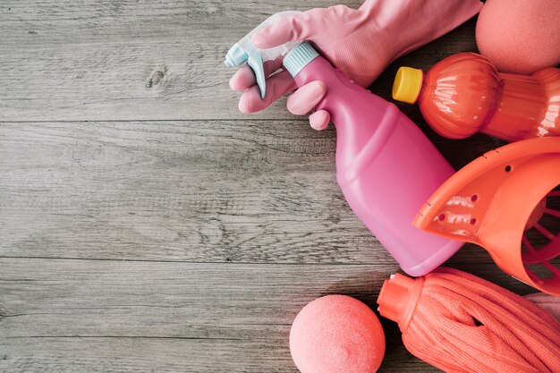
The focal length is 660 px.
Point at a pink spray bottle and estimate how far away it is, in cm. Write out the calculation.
Location: (372, 156)
Endpoints: (270, 19), (445, 258)
Apparent size = sqrt((445 - 270)^2 + (258 - 19)^2) = 296 px
True size ≈ 27.3 cm
Depth = focal length * true size / apparent size = 660 * 27.3 / 296 = 60.9 cm
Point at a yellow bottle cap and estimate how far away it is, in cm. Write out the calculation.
Location: (407, 84)
Endpoints: (403, 101), (412, 69)
Apparent size = sqrt((412 - 403)^2 + (101 - 69)^2) = 33 px
True size ≈ 3.1 cm
Depth = focal length * true size / apparent size = 660 * 3.1 / 33 = 62.0 cm
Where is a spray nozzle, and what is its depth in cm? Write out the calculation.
Location: (257, 54)
Endpoints: (233, 66), (292, 12)
Apparent size = sqrt((292 - 233)^2 + (66 - 12)^2) = 80 px
True size ≈ 7.5 cm
Depth = focal length * true size / apparent size = 660 * 7.5 / 80 = 61.9 cm
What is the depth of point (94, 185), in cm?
68.0
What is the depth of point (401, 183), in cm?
60.9
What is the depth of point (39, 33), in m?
0.681
